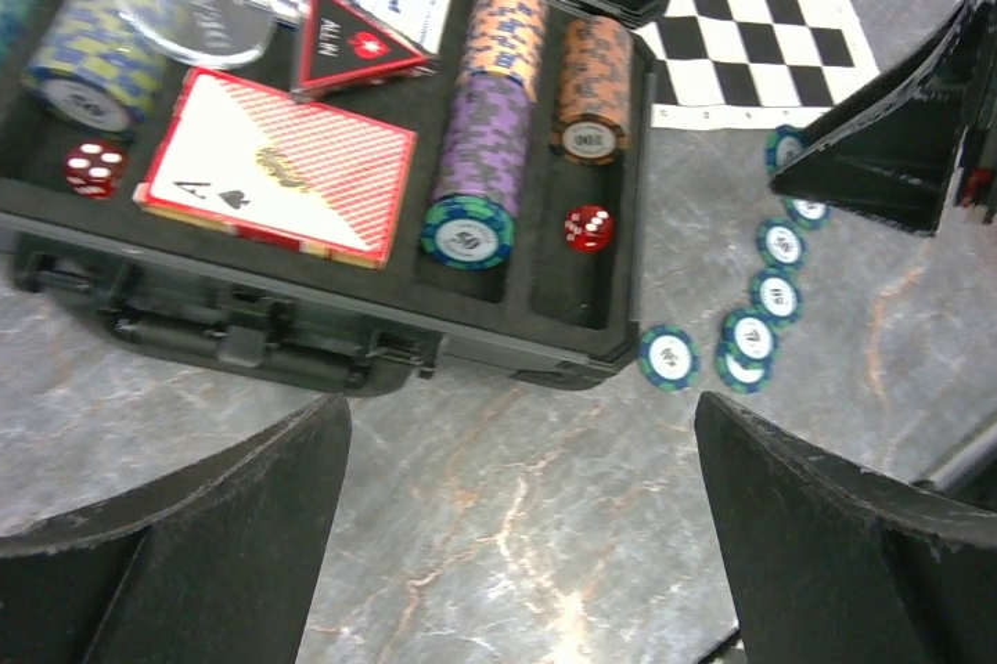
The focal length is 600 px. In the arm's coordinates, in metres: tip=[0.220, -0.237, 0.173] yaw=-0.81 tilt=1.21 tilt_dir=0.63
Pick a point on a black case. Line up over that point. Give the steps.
Black case: pixel (233, 305)
Where the gripper would land: (418, 465)
Offset right in the image ≈ -0.083 m
Offset up in the image ≈ 0.051 m
Image right, in the arm's axes = (cos(yaw), sin(yaw)) = (cos(-0.81), sin(-0.81)) = (0.689, -0.724)
Image up, in the arm's axes = (-sin(yaw), cos(yaw)) = (0.724, 0.689)
Move = offset right × image right + offset up × image up = -0.083 × (0.689, -0.724) + 0.051 × (0.724, 0.689) = (-0.020, 0.095) m
Target = tip + move = (0.220, -0.237) + (-0.020, 0.095) = (0.200, -0.142) m
Distance to move = √((-0.020)² + 0.095²) = 0.097 m
Lined up before the move (within 0.02 m)? 0.097 ≥ 0.02, so no
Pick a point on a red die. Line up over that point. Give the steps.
Red die: pixel (587, 222)
Where the gripper would land: (418, 465)
Offset right in the image ≈ 0.069 m
Offset up in the image ≈ 0.114 m
Image right, in the arm's axes = (cos(yaw), sin(yaw)) = (cos(-0.81), sin(-0.81)) = (0.689, -0.724)
Image up, in the arm's axes = (-sin(yaw), cos(yaw)) = (0.724, 0.689)
Move = offset right × image right + offset up × image up = 0.069 × (0.689, -0.724) + 0.114 × (0.724, 0.689) = (0.130, 0.029) m
Target = tip + move = (0.220, -0.237) + (0.130, 0.029) = (0.350, -0.208) m
Distance to move = √(0.130² + 0.029²) = 0.133 m
Lined up before the move (within 0.02 m)? 0.133 ≥ 0.02, so no
